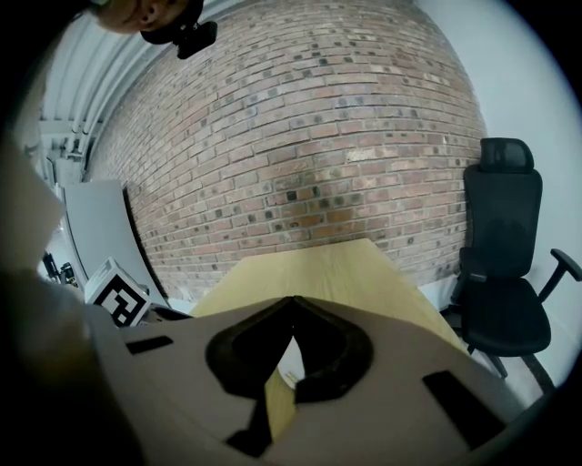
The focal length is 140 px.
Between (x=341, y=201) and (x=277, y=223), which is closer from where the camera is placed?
(x=341, y=201)

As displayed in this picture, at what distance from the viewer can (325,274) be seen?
397 millimetres

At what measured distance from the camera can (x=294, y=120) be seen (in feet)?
1.572

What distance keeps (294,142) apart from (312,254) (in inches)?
18.35

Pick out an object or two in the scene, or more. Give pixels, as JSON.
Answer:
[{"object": "black office chair", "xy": [506, 264]}]

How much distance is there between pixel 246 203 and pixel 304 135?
387 millimetres

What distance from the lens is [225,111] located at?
1.616ft

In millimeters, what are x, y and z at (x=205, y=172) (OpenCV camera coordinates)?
(-437, -283, 591)

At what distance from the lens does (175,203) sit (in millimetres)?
668

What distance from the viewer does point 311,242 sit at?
62.2 centimetres

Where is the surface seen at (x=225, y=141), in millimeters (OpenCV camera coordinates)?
(-312, -407, 537)

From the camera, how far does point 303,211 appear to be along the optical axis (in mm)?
586

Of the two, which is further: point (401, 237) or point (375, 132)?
point (401, 237)

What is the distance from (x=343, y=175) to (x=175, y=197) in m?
0.916

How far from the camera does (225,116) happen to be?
19.64 inches

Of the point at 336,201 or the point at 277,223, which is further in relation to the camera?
the point at 277,223

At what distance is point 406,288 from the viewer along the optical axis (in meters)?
0.246

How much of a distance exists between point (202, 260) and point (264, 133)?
30.98 inches
